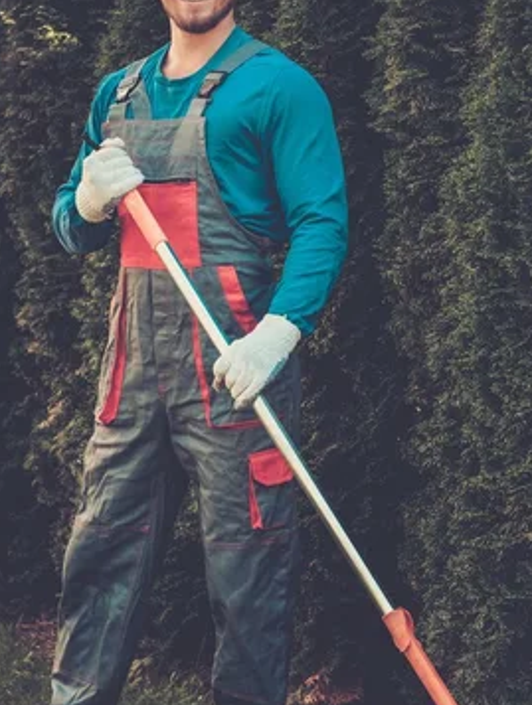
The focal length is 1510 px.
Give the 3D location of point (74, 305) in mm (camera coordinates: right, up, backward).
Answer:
(-651, 160, -5171)

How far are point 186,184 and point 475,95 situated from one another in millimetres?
884

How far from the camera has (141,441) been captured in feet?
12.5

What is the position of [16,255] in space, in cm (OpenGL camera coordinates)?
(-94, 36, -576)

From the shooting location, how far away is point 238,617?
3.76 m

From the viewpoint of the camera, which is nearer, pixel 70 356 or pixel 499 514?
pixel 499 514

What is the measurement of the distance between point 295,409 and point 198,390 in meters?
0.28

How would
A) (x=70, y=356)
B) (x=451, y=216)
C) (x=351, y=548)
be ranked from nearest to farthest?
(x=351, y=548), (x=451, y=216), (x=70, y=356)

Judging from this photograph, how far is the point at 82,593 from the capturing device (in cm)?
397

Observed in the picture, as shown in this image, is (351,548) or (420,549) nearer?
(351,548)

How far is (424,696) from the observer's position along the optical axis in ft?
14.2

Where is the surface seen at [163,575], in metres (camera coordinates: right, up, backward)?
(-0.34, -0.74, -4.96)

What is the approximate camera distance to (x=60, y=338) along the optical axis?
17.7 ft

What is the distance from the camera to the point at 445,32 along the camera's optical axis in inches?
164

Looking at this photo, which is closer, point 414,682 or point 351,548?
point 351,548

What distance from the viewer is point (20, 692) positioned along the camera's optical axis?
480cm

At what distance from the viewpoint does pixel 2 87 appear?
218 inches

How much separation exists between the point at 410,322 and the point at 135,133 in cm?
100

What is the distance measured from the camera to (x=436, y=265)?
4.18m

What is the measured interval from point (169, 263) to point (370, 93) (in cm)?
111

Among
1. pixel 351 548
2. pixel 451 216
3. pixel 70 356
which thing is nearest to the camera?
pixel 351 548

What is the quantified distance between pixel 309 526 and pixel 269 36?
1474mm

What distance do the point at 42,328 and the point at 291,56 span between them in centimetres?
150
